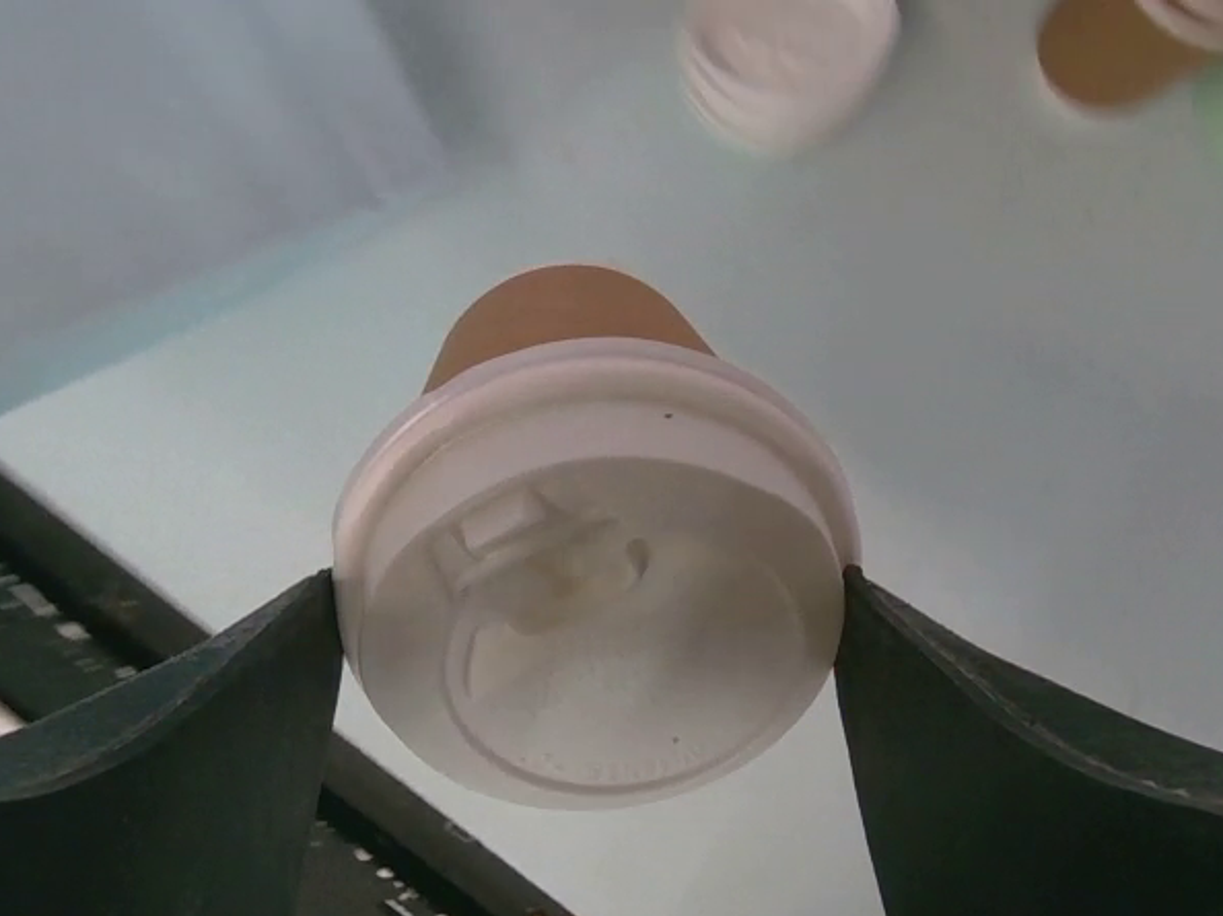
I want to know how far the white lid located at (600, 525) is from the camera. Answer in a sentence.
The photo places the white lid located at (600, 525) at a depth of 0.119 m.
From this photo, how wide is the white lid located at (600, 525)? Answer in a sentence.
The white lid located at (600, 525) is approximately 0.073 m in width.
